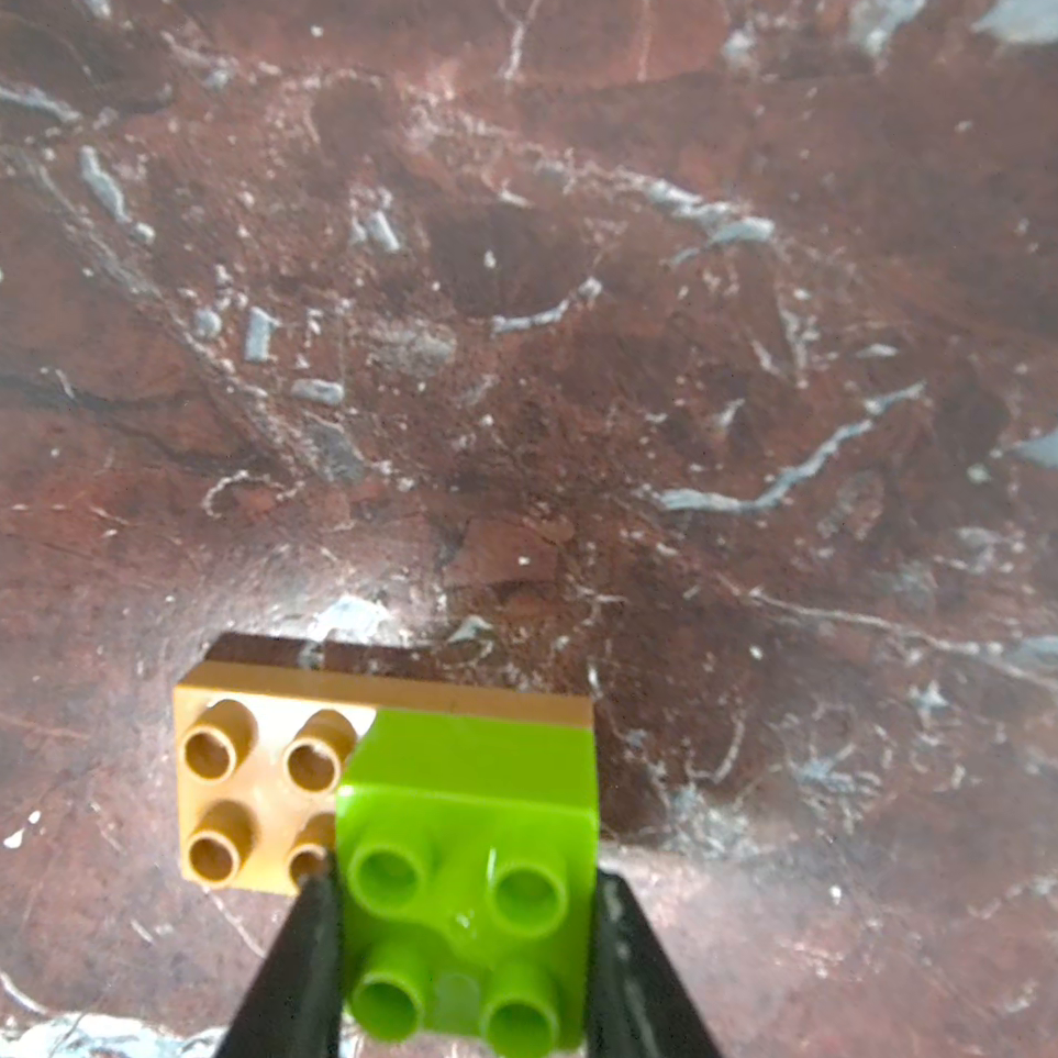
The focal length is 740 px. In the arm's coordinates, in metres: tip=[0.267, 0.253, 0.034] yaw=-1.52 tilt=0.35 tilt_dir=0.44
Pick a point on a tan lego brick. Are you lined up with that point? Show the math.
Tan lego brick: pixel (268, 726)
Spot straight below the gripper: (463, 910)
Error right in the image ~ -0.031 m
Error up in the image ~ 0.016 m
Image right, in the arm's axes = (cos(yaw), sin(yaw)) = (cos(-1.52), sin(-1.52)) = (0.051, -0.999)
Image up, in the arm's axes = (-sin(yaw), cos(yaw)) = (0.999, 0.051)
Move = error right * image right + error up * image up = -0.031 * (0.051, -0.999) + 0.016 * (0.999, 0.051) = (0.014, 0.032) m
Goal = tip + move = (0.267, 0.253) + (0.014, 0.032) = (0.281, 0.285) m
Length of the move = sqrt(0.014**2 + 0.032**2) = 0.035 m
Lined up (within 0.02 m)? 0.035 >= 0.02, so no
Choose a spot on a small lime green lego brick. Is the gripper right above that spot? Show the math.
Small lime green lego brick: pixel (466, 799)
Spot straight below the gripper: (463, 910)
Error right in the image ~ 0.001 m
Error up in the image ~ 0.017 m
Image right, in the arm's axes = (cos(yaw), sin(yaw)) = (cos(-1.52), sin(-1.52)) = (0.051, -0.999)
Image up, in the arm's axes = (-sin(yaw), cos(yaw)) = (0.999, 0.051)
Move = error right * image right + error up * image up = 0.001 * (0.051, -0.999) + 0.017 * (0.999, 0.051) = (0.017, 0.000) m
Goal = tip + move = (0.267, 0.253) + (0.017, 0.000) = (0.284, 0.253) m
Length of the move = sqrt(0.017**2 + 0.000**2) = 0.017 m
Lined up (within 0.02 m)? 0.017 < 0.02, so yes
